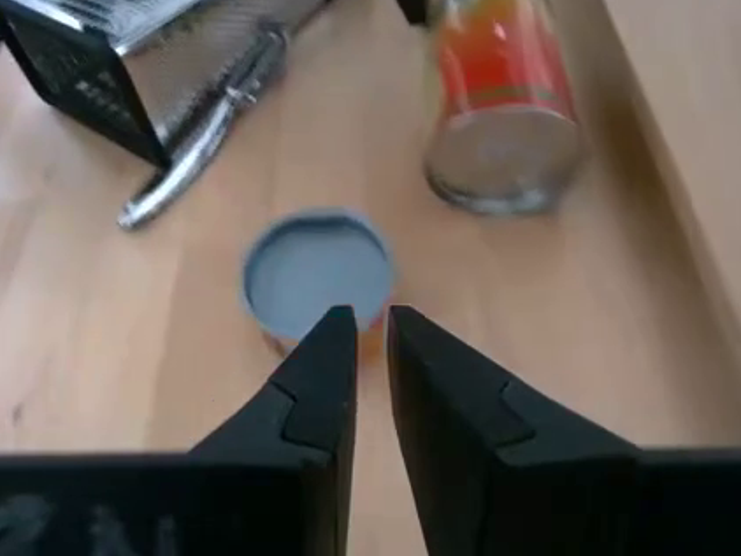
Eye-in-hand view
Q1. Camera's-eye view: which sideways move, right or left, would carry the gripper clear of the metal grater seen at 129,27?
A1. right

Q2. Suppose someone at the camera is told the metal grater seen at 129,27 is rightward of the blue-grey-topped can seen at 316,258. Were they told the truth?
A2. no

Q3. Suppose someone nudged the tomato can seen at 504,151 closer to the gripper. In the camera's view, would it shift left or right?
A3. left

Q4. In this frame rotated by 180 degrees, is the blue-grey-topped can seen at 316,258 to the left or right of the tomato can seen at 504,151?
A4. right

